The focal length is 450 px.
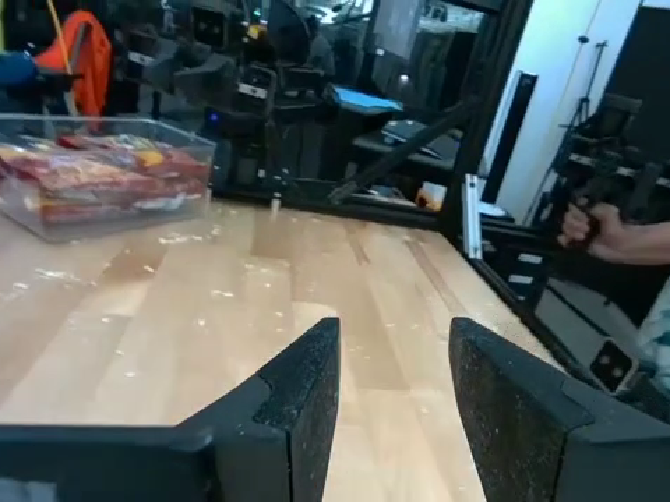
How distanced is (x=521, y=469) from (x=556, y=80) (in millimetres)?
3412

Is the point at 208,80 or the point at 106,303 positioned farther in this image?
the point at 208,80

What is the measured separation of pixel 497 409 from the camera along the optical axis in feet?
0.252

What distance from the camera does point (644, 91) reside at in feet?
8.391

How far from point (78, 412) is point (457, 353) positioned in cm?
28.5

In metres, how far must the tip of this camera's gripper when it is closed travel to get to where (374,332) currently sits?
0.353

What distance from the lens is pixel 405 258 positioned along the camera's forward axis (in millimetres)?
663

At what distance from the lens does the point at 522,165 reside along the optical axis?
3.199 metres

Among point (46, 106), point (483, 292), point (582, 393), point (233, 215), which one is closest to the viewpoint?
point (582, 393)

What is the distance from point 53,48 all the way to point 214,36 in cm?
255.3

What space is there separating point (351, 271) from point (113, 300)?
0.278m

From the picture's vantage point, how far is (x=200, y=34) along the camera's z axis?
21.87 inches

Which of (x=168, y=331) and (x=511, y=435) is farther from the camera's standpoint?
(x=168, y=331)

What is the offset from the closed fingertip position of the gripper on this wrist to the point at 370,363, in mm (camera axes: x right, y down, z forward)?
(18, 81, 297)

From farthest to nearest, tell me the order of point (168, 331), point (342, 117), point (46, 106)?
1. point (46, 106)
2. point (342, 117)
3. point (168, 331)

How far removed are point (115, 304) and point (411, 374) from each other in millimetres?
272

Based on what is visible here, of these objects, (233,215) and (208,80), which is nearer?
(208,80)

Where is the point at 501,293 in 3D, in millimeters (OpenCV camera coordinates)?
(224, 57, 597)

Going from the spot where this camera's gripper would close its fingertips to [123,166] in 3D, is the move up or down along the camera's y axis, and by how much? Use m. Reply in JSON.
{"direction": "up", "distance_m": 0.119}

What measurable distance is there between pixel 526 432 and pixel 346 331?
384 mm

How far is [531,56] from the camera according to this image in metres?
2.921

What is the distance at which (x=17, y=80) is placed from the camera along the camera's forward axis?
5.746 feet

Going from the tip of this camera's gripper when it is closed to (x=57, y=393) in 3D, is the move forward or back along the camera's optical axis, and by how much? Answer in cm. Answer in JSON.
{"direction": "forward", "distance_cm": 19.4}

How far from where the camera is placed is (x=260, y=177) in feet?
2.420

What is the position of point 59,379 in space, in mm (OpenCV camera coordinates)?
(-190, 89, 315)

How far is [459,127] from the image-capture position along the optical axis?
743 millimetres

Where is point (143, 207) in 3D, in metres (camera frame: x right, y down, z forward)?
(-0.239, -0.055, 0.572)
